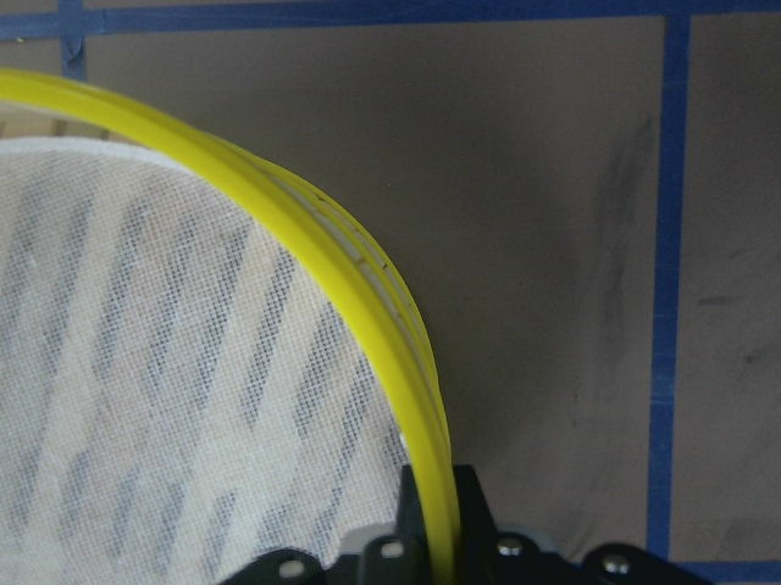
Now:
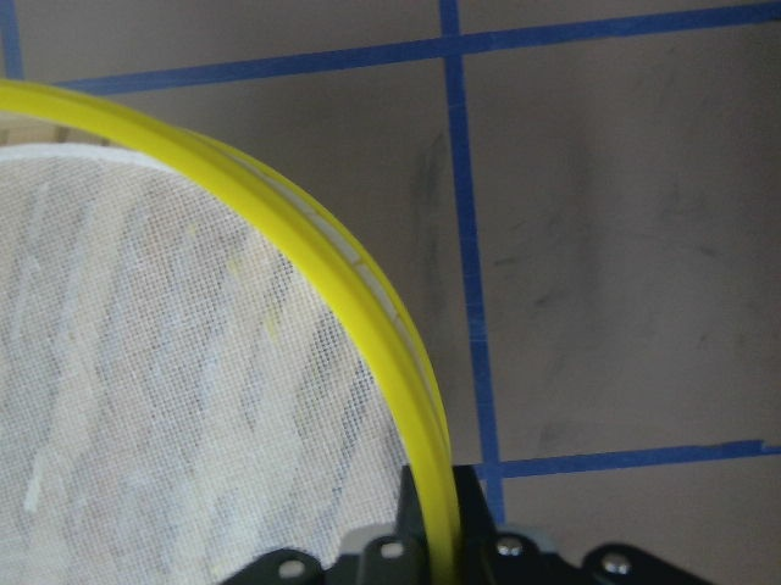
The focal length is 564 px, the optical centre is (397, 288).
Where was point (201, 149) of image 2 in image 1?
moved
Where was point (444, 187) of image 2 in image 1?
[644, 193]
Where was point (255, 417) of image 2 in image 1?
moved
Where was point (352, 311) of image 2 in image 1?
moved
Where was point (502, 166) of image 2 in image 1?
[725, 172]
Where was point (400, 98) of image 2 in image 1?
[599, 66]
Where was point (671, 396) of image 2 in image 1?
out of view
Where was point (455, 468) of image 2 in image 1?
on the gripper
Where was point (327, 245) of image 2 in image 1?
moved
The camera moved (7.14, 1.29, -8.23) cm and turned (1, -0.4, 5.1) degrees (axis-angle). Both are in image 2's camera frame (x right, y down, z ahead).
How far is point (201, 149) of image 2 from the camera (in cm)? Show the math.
In image 1: it moved, so can't triangulate
Depth ≈ 11.3 cm
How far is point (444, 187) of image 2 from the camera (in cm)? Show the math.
In image 1: (644, 193)
Lens distortion: small
With the camera's turn undone = (644, 193) rotated by (-1, 0.4, -5.1) degrees = (639, 181)
Shift in x = 639 - 444 = 195 px
Pixels from centre = 639 - 397 = 242 px
Depth = (focal length · move right - pixels from centre · move ahead) / shift = (564 · 7.14 - 242 · (-8.23)) / 195 = (4026.96 - (-1991.66)) / 195 = 6018.62 / 195 = 30.9 cm
